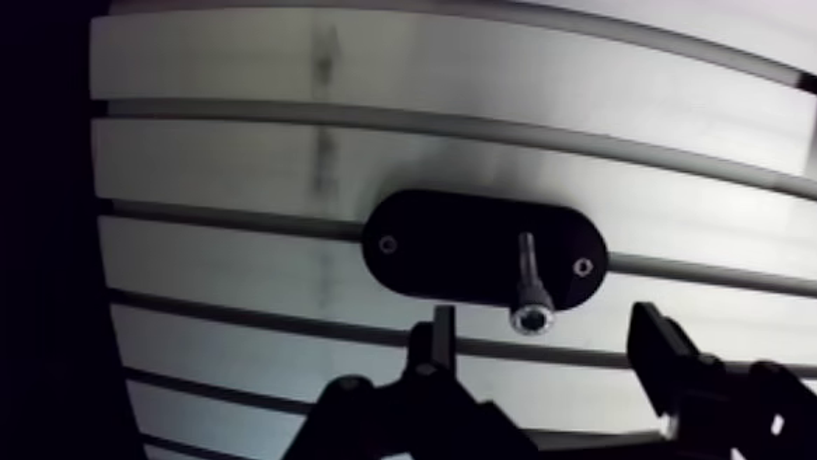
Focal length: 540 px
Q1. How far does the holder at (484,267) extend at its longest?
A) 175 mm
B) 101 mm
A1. B

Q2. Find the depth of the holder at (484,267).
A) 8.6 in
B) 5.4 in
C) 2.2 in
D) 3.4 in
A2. A

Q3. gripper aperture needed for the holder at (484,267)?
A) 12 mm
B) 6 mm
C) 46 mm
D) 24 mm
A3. C

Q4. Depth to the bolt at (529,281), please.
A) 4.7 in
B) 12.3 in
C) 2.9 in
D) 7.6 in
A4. D

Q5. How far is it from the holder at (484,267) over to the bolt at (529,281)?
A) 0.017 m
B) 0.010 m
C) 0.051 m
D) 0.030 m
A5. D

